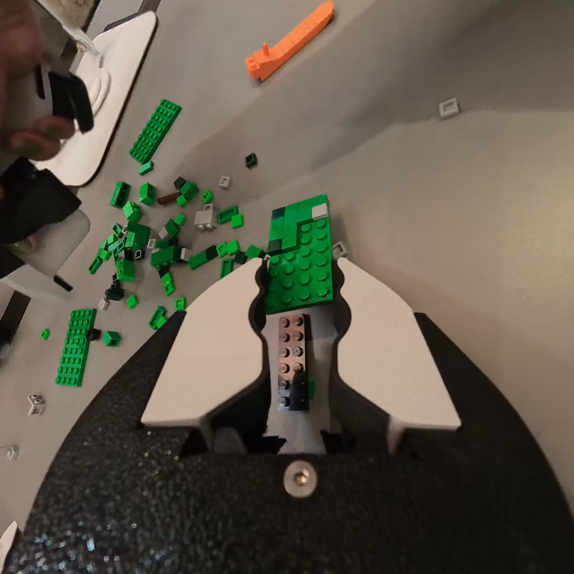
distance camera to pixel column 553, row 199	113 millimetres.
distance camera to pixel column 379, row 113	162 millimetres.
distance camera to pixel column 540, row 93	123 millimetres.
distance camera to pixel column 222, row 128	229 millimetres.
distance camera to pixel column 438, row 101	146 millimetres.
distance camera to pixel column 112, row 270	258 millimetres.
